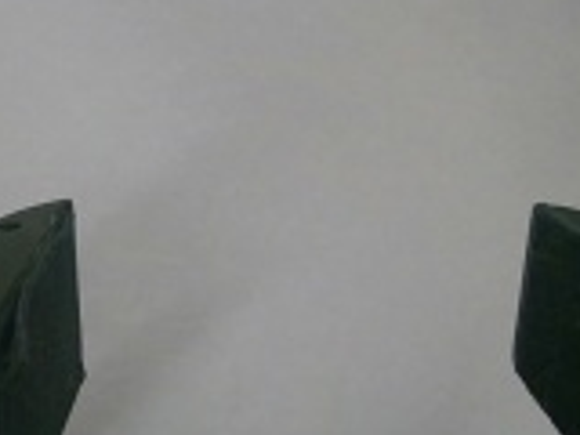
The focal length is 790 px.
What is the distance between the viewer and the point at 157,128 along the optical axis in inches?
6.75

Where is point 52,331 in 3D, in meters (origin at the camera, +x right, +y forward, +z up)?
(-0.027, 0.088, -0.013)

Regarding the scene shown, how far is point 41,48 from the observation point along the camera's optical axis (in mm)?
168

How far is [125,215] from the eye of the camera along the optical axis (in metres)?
0.159

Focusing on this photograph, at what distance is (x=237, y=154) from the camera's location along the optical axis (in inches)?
6.97

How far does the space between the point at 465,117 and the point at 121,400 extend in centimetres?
11.8

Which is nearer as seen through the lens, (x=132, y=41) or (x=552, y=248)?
(x=552, y=248)

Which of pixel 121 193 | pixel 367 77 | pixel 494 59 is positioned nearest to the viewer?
pixel 121 193

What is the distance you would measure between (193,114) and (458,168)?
69 millimetres

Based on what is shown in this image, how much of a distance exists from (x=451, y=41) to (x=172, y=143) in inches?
3.54

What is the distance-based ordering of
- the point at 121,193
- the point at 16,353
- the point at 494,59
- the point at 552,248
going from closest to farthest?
the point at 16,353 → the point at 552,248 → the point at 121,193 → the point at 494,59

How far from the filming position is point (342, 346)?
0.167m

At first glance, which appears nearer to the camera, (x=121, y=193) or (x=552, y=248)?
(x=552, y=248)

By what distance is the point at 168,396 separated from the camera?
14.7 cm

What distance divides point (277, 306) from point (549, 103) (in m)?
0.107

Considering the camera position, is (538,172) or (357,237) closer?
(357,237)

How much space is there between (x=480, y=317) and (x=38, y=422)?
0.125m

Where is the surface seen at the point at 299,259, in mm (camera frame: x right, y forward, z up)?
(2, 172, -9)

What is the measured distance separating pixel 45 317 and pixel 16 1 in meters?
0.109

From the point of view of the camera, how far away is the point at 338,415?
0.160 m

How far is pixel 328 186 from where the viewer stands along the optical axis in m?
0.183

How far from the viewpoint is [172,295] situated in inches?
6.16

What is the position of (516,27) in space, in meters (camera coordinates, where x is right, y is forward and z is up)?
(0.064, 0.233, 0.054)
